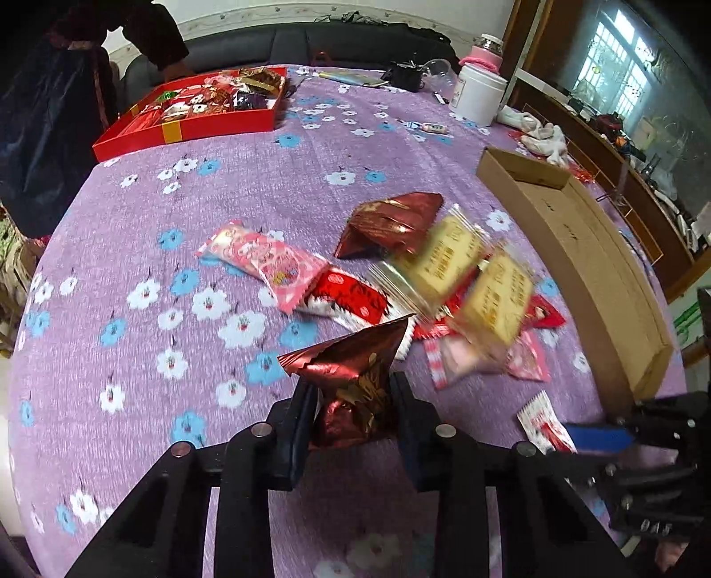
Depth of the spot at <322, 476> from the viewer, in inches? approx. 4.5 in
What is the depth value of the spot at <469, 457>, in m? approx. 0.062 m
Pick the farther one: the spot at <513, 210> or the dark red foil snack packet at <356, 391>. the spot at <513, 210>
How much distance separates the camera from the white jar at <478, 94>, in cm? approx. 31.2 cm
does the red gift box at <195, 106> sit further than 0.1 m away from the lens yes
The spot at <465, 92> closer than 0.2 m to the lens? no
